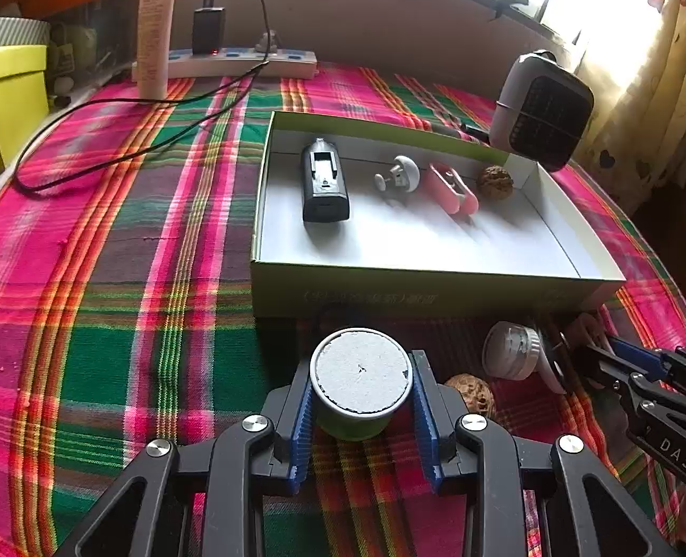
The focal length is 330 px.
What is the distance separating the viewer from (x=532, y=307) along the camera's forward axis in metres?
0.168

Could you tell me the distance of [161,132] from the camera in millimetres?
230

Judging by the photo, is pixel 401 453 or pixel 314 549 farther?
pixel 401 453

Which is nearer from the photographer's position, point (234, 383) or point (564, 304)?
point (234, 383)

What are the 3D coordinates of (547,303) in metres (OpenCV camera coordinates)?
(0.121, 0.015, 0.166)

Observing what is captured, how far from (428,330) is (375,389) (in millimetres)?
66

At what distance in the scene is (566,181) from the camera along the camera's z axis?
35.5 cm

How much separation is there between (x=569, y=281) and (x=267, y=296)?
6.22 inches

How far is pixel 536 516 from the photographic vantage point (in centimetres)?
10.0

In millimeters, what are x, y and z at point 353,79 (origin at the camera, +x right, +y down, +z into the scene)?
(11, -286, 409)

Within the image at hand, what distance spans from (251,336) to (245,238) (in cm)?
6.0

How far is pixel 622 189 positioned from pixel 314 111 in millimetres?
871

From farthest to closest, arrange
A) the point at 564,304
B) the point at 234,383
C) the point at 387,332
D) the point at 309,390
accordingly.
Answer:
1. the point at 564,304
2. the point at 387,332
3. the point at 234,383
4. the point at 309,390

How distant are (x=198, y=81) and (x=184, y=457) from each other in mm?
413

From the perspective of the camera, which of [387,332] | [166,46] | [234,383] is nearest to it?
[234,383]

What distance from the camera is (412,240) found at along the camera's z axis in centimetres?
19.5

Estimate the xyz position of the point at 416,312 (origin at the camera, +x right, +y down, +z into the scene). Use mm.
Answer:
(35, 16, 153)

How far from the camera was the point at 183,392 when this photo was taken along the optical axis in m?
0.115

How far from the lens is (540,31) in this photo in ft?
1.552

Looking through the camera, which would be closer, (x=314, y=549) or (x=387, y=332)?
(x=314, y=549)

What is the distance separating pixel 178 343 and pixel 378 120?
0.934ft

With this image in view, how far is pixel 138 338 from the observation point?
0.407 ft

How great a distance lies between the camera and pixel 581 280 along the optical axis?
153mm
